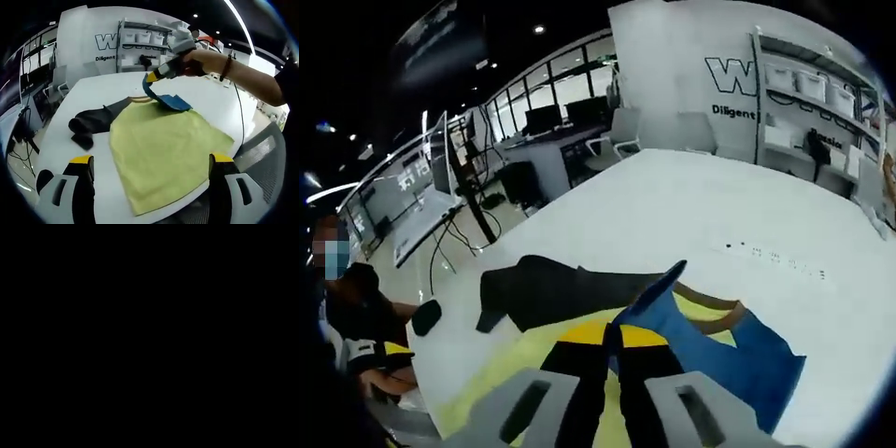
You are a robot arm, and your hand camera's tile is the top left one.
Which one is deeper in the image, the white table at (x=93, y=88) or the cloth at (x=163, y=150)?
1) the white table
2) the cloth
1)
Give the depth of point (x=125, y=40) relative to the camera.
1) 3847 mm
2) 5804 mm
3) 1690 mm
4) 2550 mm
3)
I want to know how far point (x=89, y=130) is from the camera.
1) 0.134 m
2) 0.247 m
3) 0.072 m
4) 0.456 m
2)
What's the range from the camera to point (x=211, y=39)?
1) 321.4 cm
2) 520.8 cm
1)
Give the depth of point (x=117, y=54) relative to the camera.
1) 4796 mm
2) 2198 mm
2)
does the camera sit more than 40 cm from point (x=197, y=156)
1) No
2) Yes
1)
